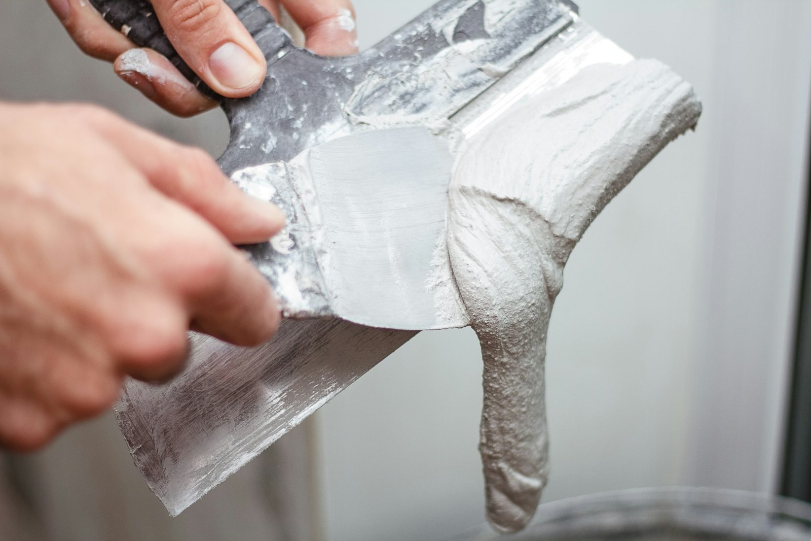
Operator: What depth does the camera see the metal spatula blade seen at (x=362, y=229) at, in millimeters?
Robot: 267
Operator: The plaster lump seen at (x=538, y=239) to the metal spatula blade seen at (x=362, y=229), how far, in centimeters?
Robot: 6.0
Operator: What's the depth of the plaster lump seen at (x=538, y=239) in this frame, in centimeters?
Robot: 27.6
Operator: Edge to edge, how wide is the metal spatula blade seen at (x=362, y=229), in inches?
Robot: 2.5
